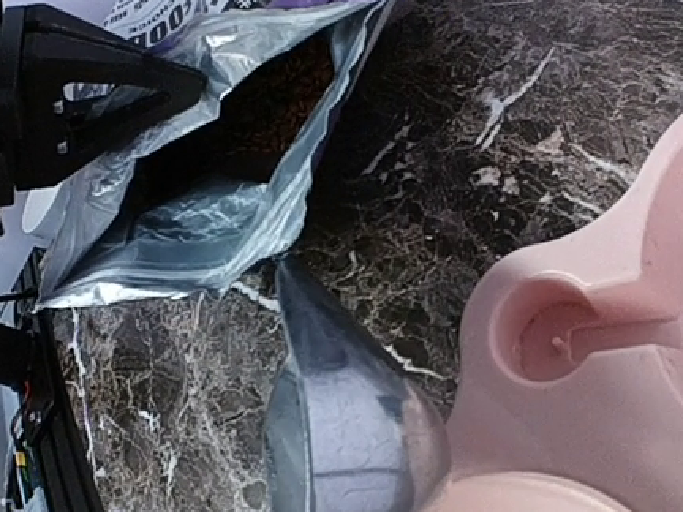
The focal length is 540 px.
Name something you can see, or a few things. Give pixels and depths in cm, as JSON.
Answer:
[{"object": "scoop", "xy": [353, 425], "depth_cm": 9.7}]

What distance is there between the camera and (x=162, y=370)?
0.358 metres

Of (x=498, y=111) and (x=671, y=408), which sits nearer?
(x=671, y=408)

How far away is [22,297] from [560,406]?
2.141 ft

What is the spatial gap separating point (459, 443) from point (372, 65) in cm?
26.3

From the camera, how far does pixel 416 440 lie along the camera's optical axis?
103 millimetres

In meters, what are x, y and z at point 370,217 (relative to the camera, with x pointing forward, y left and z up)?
(0.294, -0.016, 0.021)

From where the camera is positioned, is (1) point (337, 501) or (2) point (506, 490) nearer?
(1) point (337, 501)

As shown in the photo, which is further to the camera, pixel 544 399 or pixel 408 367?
pixel 408 367

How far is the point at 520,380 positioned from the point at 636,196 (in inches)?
2.69

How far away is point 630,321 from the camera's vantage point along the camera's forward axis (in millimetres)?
157

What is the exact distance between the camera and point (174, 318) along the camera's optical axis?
372 millimetres

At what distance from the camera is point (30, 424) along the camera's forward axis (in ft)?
1.473

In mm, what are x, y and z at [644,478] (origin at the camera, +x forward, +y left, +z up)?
(121, -82, -57)

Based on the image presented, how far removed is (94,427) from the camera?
0.388 metres

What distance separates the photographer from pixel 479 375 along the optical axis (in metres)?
0.164

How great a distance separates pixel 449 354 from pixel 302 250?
0.389 feet

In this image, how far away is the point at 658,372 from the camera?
0.131 meters
